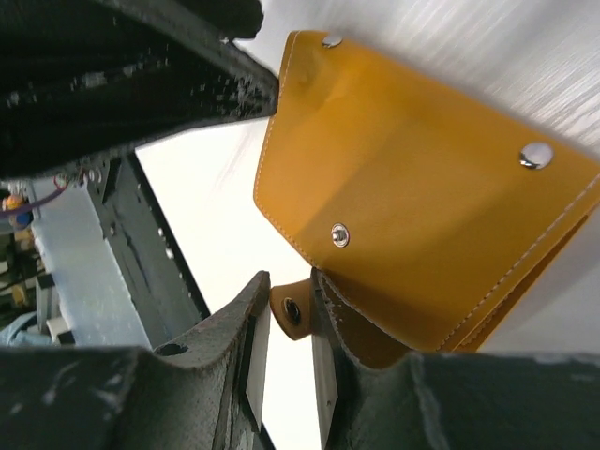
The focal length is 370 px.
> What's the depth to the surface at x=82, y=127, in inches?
4.0
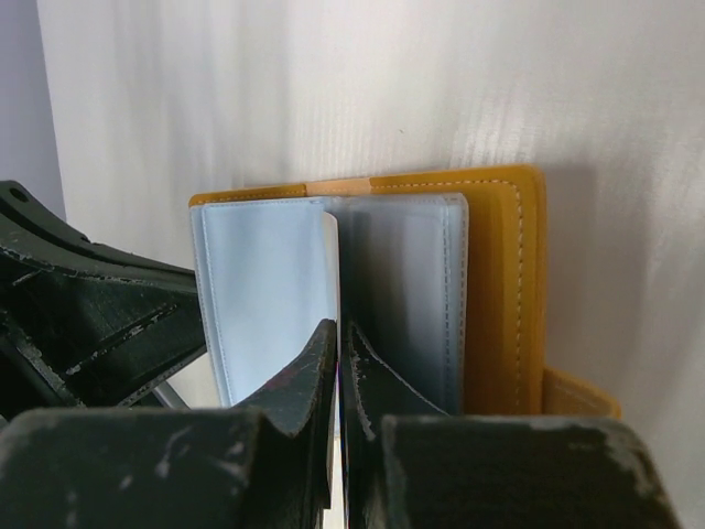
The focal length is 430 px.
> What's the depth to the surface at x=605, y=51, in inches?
3.4
